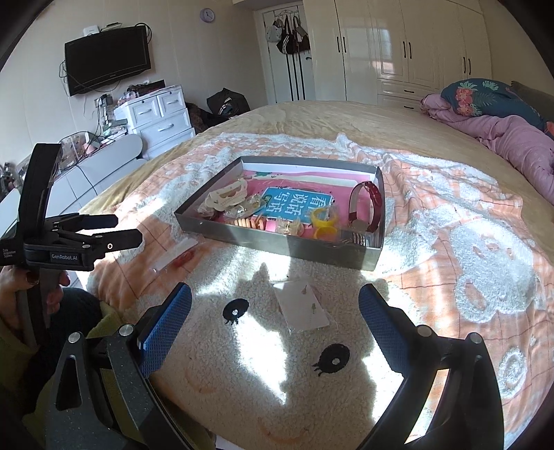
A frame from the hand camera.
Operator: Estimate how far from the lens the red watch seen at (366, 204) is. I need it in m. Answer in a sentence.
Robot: The red watch seen at (366, 204) appears at a camera distance of 0.332 meters.
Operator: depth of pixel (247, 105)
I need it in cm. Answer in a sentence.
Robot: Seen from the camera, pixel (247, 105) lies at a depth of 215.4 centimeters.
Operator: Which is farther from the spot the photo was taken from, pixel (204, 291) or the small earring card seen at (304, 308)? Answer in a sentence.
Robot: Comparing pixel (204, 291) with the small earring card seen at (304, 308), the object at greater depth is pixel (204, 291).
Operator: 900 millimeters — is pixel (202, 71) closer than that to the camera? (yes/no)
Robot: no
